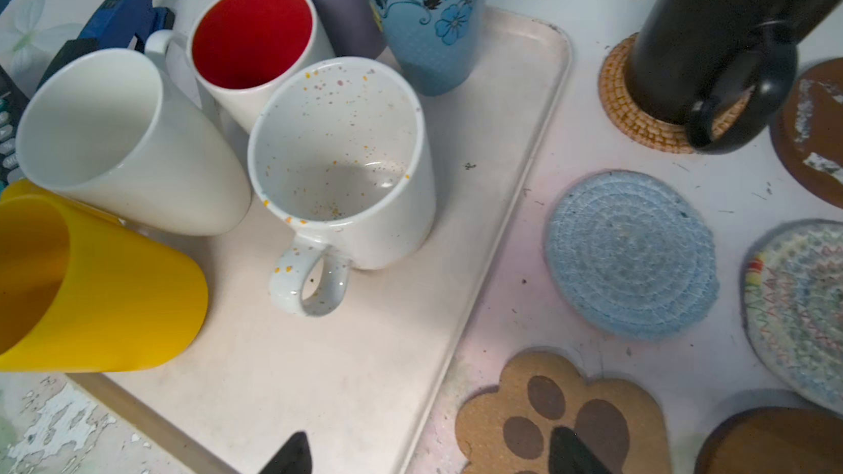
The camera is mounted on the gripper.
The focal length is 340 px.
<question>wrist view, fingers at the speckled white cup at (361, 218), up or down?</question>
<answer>Up.</answer>
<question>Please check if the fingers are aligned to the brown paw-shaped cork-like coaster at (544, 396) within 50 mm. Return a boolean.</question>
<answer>False</answer>
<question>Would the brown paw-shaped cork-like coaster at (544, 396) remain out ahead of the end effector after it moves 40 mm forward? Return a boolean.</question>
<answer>True</answer>
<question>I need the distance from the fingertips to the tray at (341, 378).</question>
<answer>147 mm.</answer>
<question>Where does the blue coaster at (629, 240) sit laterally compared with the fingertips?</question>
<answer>137 mm right.</answer>
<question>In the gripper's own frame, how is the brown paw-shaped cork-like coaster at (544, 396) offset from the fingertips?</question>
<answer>74 mm right, 80 mm down and 87 mm forward.</answer>
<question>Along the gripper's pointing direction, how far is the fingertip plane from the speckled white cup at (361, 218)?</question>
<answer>83 mm.</answer>
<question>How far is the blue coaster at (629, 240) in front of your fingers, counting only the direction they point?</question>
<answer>144 mm.</answer>
